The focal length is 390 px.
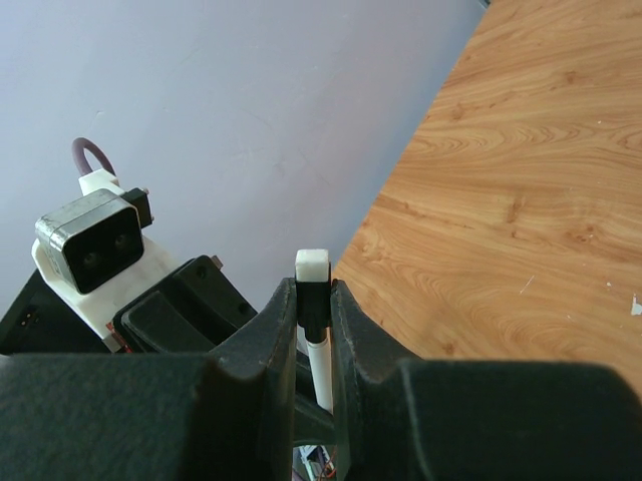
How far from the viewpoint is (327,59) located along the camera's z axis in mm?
707

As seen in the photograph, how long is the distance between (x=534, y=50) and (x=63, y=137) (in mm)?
720

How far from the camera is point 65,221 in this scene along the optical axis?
18.4cm

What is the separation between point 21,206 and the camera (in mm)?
621

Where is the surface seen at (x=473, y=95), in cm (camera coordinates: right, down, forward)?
(24.8, -22.6, 61.7)

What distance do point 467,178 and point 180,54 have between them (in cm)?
49.6

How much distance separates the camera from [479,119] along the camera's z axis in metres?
0.571

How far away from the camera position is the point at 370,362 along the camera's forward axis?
0.075m

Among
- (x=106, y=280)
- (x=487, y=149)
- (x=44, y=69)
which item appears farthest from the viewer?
(x=44, y=69)

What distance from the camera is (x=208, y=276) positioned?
0.221 meters

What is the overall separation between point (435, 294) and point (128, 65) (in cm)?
58.1

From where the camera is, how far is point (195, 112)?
665mm

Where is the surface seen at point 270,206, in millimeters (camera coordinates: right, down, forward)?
(-90, -58, 738)

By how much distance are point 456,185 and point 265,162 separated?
345 mm

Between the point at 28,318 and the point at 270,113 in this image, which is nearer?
the point at 28,318

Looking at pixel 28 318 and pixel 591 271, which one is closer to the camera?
pixel 28 318

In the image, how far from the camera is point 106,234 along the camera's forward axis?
196mm
